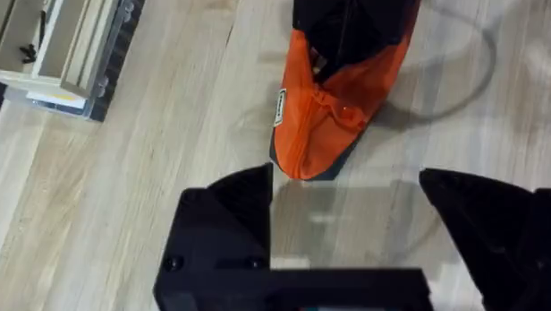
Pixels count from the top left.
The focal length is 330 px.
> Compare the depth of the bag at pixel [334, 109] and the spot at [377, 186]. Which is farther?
The spot at [377, 186].
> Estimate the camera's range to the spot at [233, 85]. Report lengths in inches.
15.7 in.
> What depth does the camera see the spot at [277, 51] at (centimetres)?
39.5 cm.
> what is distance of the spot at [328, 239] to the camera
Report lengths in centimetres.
34.1 cm.
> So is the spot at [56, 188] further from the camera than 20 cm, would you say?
Yes.
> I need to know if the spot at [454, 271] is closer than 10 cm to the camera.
No.
